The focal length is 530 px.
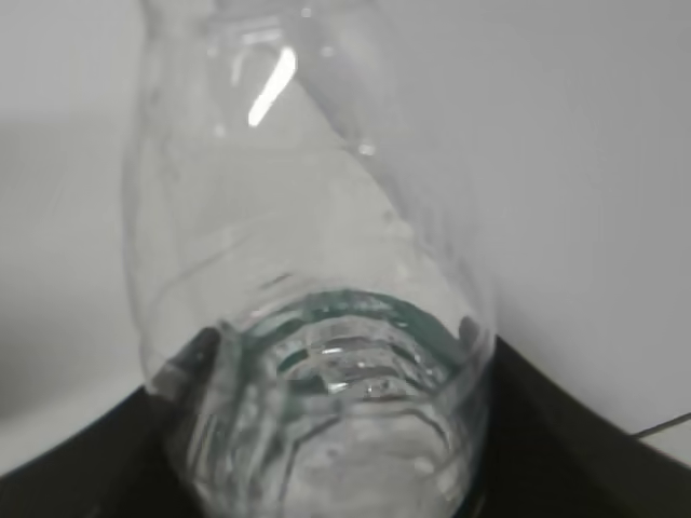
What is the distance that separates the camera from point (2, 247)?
8.96 inches

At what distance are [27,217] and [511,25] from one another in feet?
0.841

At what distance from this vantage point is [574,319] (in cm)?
29.9

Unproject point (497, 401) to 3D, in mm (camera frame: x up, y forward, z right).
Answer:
(-27, 88, 25)

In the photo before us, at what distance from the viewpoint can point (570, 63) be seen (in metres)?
0.266

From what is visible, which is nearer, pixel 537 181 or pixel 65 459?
pixel 65 459

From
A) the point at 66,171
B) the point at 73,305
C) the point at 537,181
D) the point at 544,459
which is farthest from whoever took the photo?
the point at 537,181

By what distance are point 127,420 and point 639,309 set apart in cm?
26.3

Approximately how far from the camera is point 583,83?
0.869 ft

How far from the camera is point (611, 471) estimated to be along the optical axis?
0.216 feet

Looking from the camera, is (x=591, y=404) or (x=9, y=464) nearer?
(x=9, y=464)

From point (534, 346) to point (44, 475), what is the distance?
0.976 feet

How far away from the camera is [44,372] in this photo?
8.22 inches

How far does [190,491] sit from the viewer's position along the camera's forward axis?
8.7 cm

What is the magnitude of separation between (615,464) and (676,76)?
228 millimetres

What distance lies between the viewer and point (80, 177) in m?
0.264

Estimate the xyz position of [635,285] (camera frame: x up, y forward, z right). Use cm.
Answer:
(-2.3, 27.1, 14.6)
